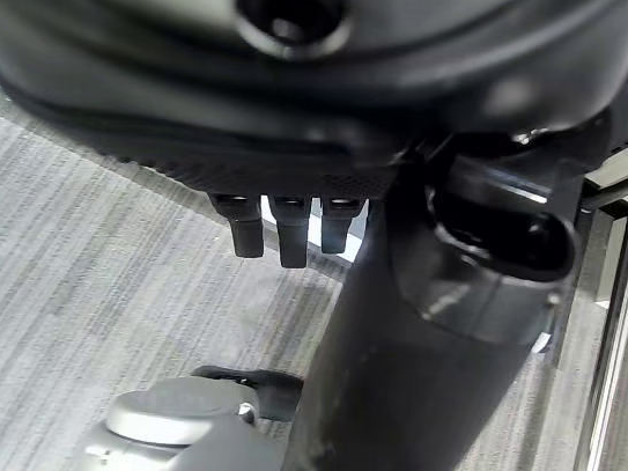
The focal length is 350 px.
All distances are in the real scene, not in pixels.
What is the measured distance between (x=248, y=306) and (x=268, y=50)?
573 mm

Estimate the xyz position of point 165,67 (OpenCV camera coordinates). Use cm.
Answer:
(-2.0, -2.3, 5.2)

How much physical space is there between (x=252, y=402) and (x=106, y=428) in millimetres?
157

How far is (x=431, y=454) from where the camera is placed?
6.7cm

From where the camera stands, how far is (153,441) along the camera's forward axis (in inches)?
7.77

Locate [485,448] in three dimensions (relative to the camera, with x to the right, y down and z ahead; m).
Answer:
(0.309, 0.384, 0.600)

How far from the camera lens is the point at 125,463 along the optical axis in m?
0.186

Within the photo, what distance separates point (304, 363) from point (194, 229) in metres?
0.295

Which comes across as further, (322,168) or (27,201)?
(27,201)

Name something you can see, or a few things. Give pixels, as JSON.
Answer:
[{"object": "grey floor", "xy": [60, 260]}]

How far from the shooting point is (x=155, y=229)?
60.5 cm

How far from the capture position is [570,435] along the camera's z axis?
0.629 m

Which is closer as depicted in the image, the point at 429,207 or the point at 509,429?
the point at 429,207

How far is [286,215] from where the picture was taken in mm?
143

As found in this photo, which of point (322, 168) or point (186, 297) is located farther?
point (186, 297)

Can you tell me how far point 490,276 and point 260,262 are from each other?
57.5 cm

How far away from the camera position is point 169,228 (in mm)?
609

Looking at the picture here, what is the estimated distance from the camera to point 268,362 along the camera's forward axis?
22.76 inches
